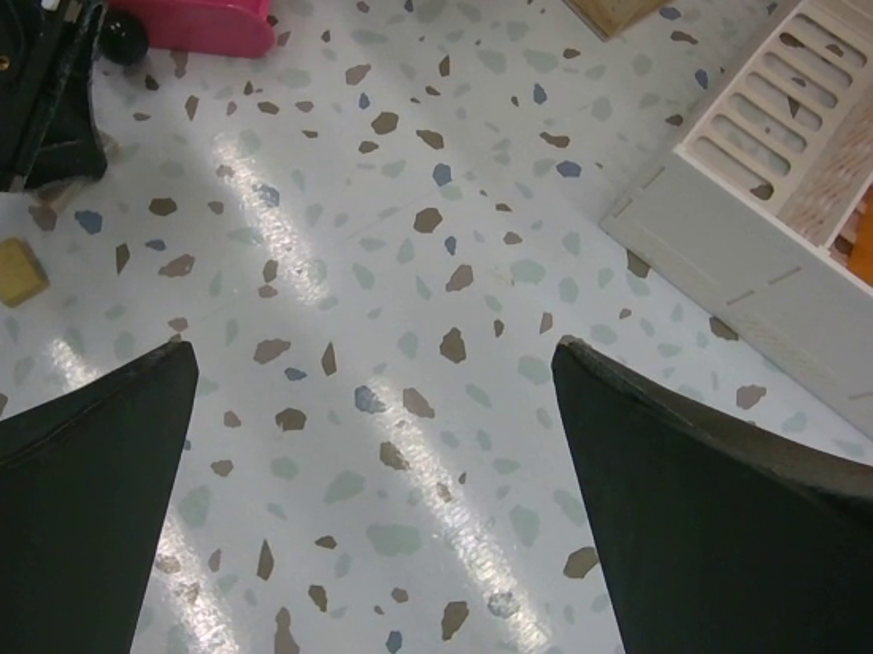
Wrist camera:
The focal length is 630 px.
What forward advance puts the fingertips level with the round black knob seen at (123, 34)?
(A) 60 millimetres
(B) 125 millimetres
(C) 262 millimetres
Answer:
C
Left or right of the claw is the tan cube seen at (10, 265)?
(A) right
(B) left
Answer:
B
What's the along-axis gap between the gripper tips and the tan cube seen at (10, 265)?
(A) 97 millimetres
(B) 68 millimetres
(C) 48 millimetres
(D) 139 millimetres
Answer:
D
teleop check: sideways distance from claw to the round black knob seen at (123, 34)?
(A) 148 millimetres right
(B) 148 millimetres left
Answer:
B
